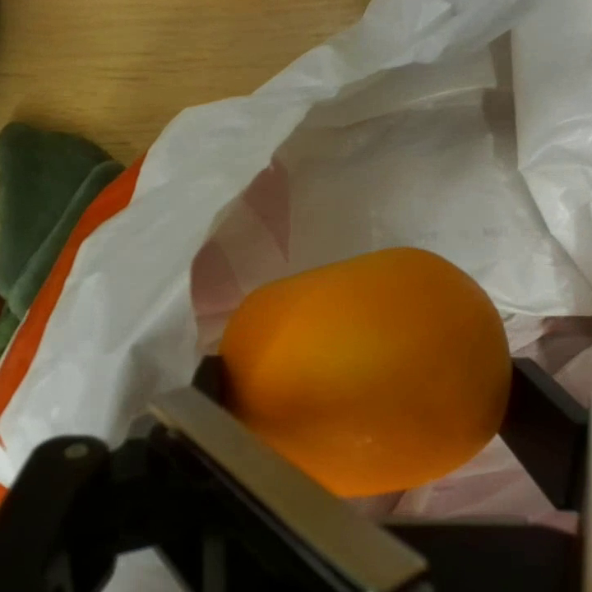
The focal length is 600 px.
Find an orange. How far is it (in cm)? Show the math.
Location: (363, 348)
Edges: (335, 263), (401, 489)
Size in the image = √((401 − 335)² + (489 − 263)²) = 235 px
Real size ≈ 5.6 cm
Distance = focal length × real size ÷ size in the image = 600 × 5.6 ÷ 235 = 14.3 cm
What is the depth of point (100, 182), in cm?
25.3
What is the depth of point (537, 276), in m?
0.26
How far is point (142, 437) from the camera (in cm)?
12.5
